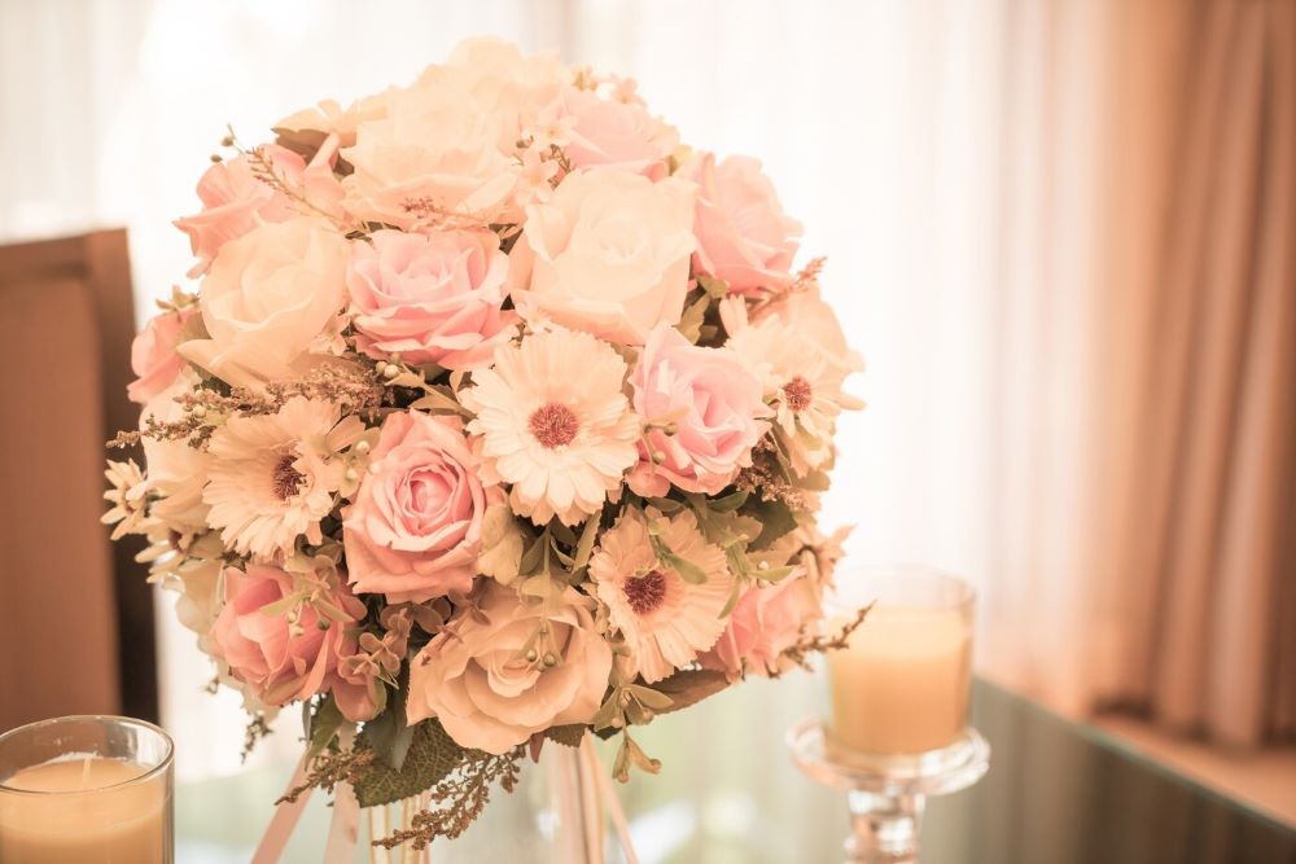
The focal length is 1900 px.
the peach rose located at [509, 670] measured width:
8.0 cm.
front-most of the glass cylinder located at [902, 662], the cream gerbera located at [554, 425]:
The cream gerbera.
